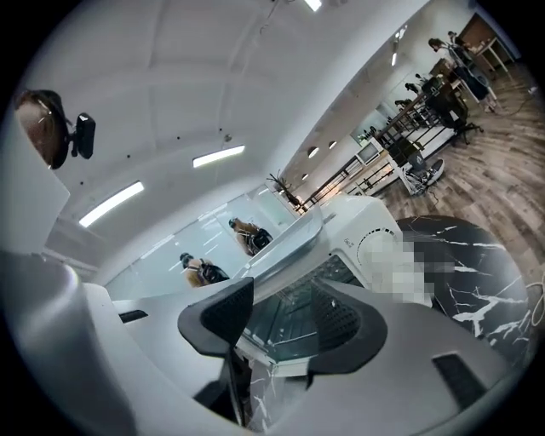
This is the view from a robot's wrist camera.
From the lens, the toaster oven @ x=375, y=229 is about 0.12 m away.
The z-distance from the camera to the point at x=215, y=195 is 3.25 m.
The point at x=201, y=163 sits 2.12 m from the camera.
From the point at x=226, y=216 to the toaster oven @ x=375, y=229 it is 3.33 m.
